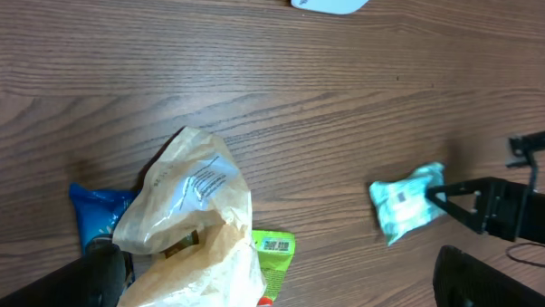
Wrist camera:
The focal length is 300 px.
Out of pixel (437, 239) and pixel (186, 218), which is closer in?
Pixel (186, 218).
Checking: how far is pixel (45, 61) from my camera right now? A rough figure will do.
~25 centimetres.
Who's farther from the camera here, pixel (338, 181) or pixel (148, 68)?
Pixel (338, 181).
How far into the scene is pixel (418, 194), counting from the camera? A rough figure will do.
~39 centimetres.
Camera distance of pixel (371, 119)? A rough figure will do.
~39 centimetres.
